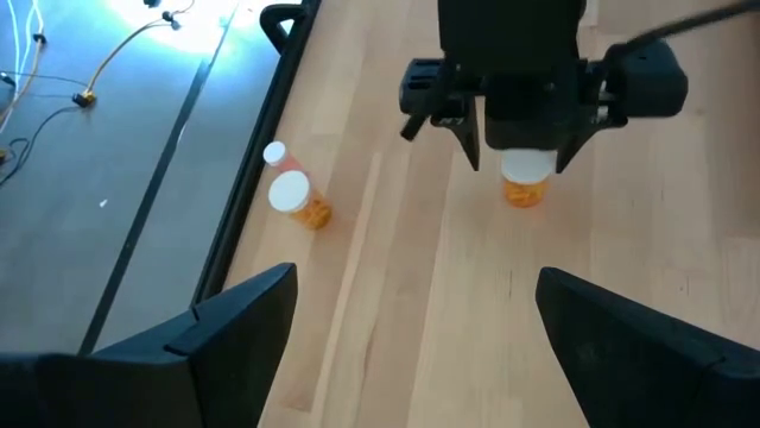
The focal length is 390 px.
Looking at the gripper, is the orange bottle @ (524, 178) off to its left or its right? Format: JSON

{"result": "right"}

The orange bottle @ (524, 178) — how far ahead of the fingertips along the approach axis (inches)? Format: JSON

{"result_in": 8.8}

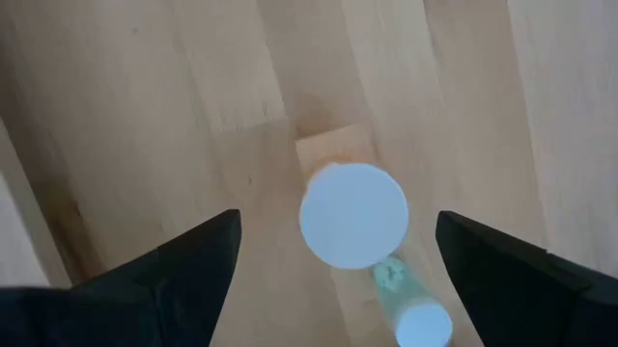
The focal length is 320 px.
The upright white-capped bottle @ (353, 214) — how far ahead of the fingertips along the approach axis (inches)? Format: JSON

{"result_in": 0.7}

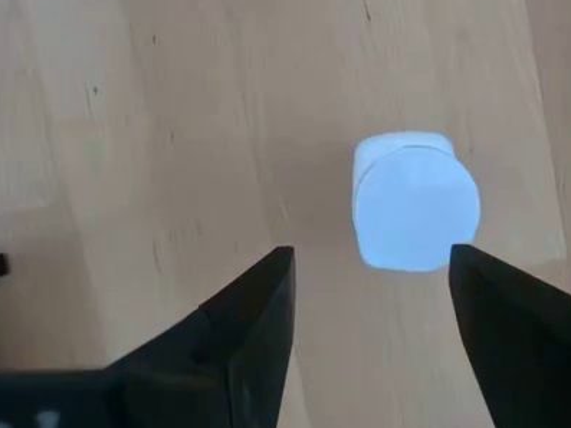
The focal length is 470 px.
The white-capped bottle @ (413, 201) — how far ahead of the fingertips along the approach axis (inches)? Format: JSON

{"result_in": 1.4}

